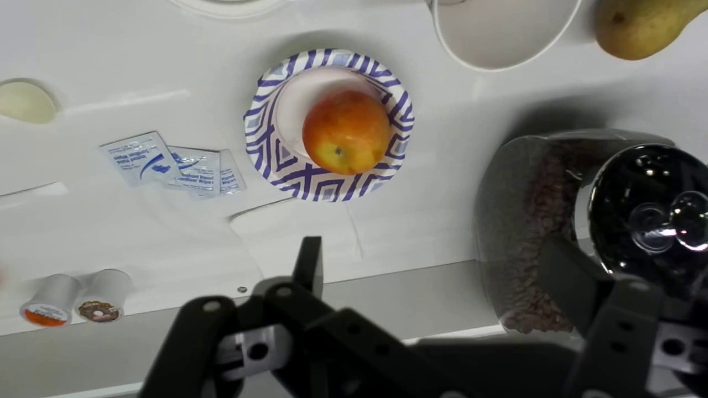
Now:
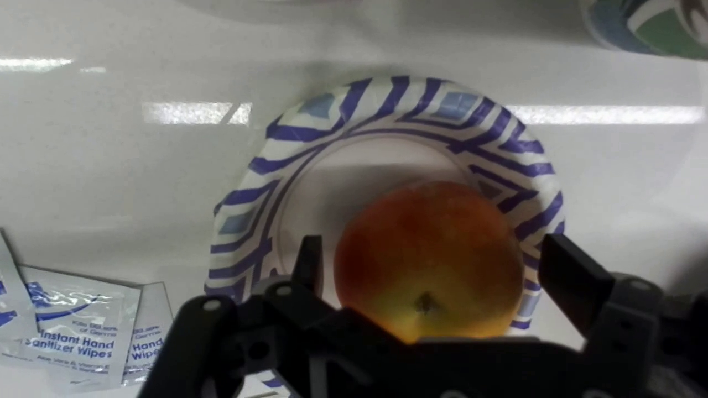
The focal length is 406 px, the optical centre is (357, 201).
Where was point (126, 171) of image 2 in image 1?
[202, 99]
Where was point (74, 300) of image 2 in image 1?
[192, 159]
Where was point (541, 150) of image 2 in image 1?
[390, 74]
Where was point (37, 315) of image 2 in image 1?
[179, 167]
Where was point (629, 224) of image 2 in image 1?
[474, 97]
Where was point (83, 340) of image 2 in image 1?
[200, 176]
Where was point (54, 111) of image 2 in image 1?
[167, 77]
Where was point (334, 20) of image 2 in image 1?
[283, 14]
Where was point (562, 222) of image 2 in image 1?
[409, 106]
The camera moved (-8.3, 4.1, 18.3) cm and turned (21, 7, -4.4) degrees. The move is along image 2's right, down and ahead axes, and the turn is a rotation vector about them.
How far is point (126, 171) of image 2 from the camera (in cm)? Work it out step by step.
Match in image 1: (202, 99)
Lens distortion: small
With the camera's turn undone = (202, 99) rotated by (-21, -7, 4.4) degrees = (150, 235)
Parallax in y = 235 − 171 = 64 px
Pixels from centre = 235 − 201 = 34 px
Depth = (focal length × move down − pixels from centre × move ahead) ÷ parallax = (406 × 4.1 − 34 × 18.3) ÷ 64 = (1664.6 − 622.2) ÷ 64 = 1042.4 ÷ 64 = 16.3 cm
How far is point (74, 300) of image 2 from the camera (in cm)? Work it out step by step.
Match in image 1: (192, 159)
Lens distortion: small
With the camera's turn undone = (192, 159) rotated by (-21, -7, 4.4) degrees = (123, 297)
Parallax in x = 123 − 74 = 49 px
Pixels from centre = 123 − 357 = -234 px
Depth = (focal length × move right − pixels from centre × move ahead) ÷ parallax = (406 × (-8.3) − (-234) × 18.3) ÷ 49 = (-3369.8 − (-4282.2)) ÷ 49 = 912.4 ÷ 49 = 18.6 cm
